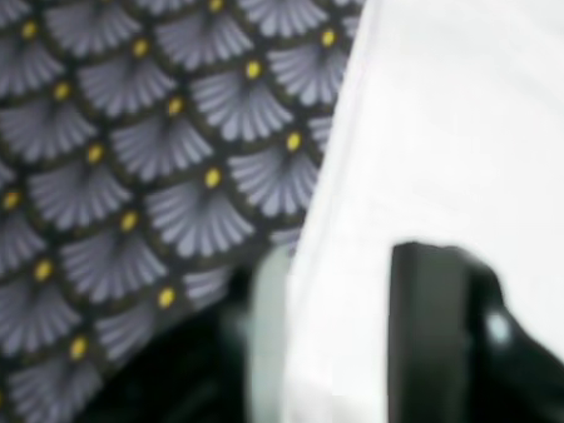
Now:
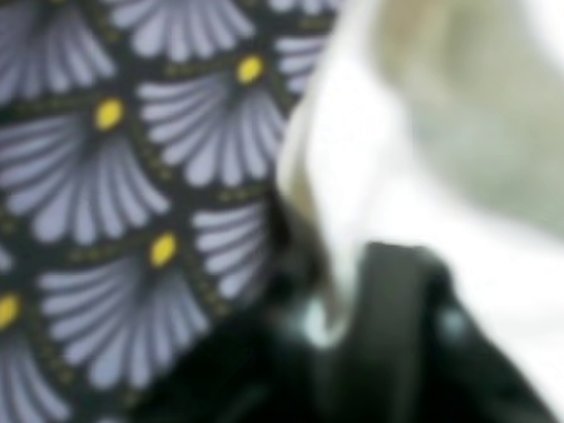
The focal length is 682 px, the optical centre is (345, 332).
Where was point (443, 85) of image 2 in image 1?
out of view
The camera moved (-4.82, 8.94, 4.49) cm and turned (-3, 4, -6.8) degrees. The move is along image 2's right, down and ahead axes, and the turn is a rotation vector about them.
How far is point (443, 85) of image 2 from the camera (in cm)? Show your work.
In image 1: out of view, so can't triangulate
Depth by eye: about 12.8 cm
